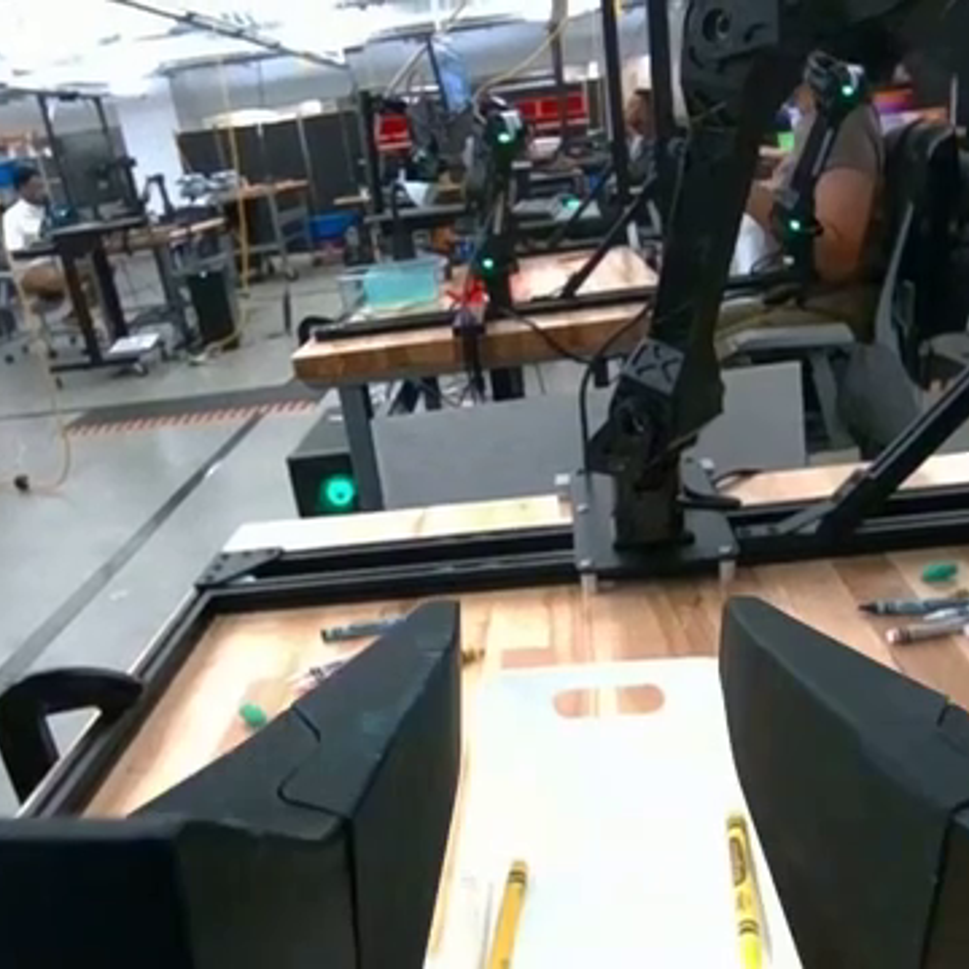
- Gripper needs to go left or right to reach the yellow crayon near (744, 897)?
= right
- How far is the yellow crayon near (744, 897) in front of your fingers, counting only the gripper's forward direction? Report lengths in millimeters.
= 212
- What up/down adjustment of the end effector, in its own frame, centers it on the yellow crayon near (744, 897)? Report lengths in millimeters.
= 253 down
